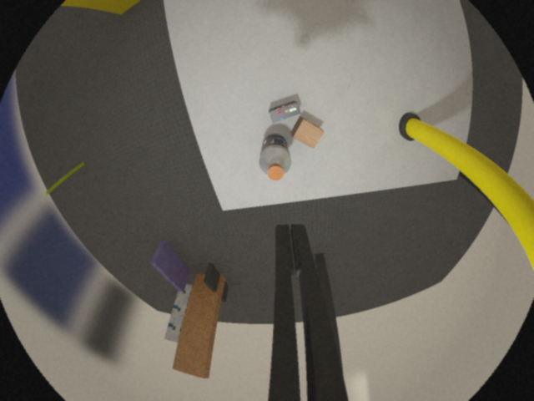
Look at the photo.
From the tips of the fingers, how far forward along the approach axis is the block @ 306,132? [meters] Answer: 0.341 metres
Estimate how much forward motion is left before the fingertips come level with the bottle. [meters] Answer: 0.262 metres
After going 0.8 metres forward, am I still short of the box @ 284,111? Answer: No
What's the range from the camera to point 247,91? [meters] Answer: 0.380 metres
